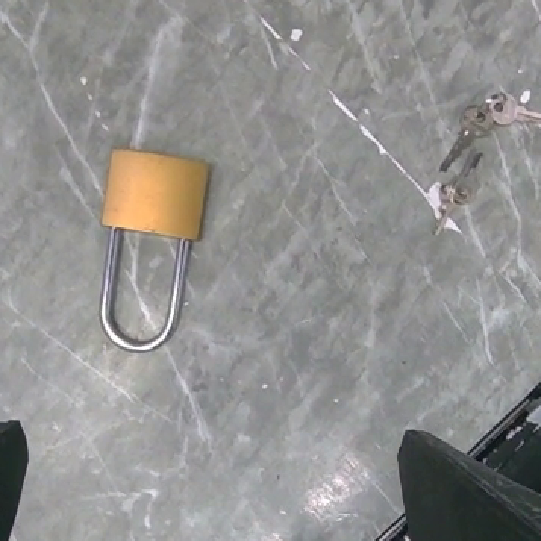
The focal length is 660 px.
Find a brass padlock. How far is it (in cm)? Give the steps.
Pixel: (156, 185)
Endpoints: (133, 351), (161, 154)
Span in pixels = √((161 - 133)² + (351 - 154)²) = 199 px
Actual span ≈ 11.4 cm
Depth = focal length × actual span / span in pixels = 660 × 11.4 / 199 = 37.8 cm
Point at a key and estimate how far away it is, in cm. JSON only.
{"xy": [509, 114], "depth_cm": 38.9}
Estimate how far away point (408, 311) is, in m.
0.40
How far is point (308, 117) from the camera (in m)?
0.39
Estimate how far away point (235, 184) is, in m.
0.39
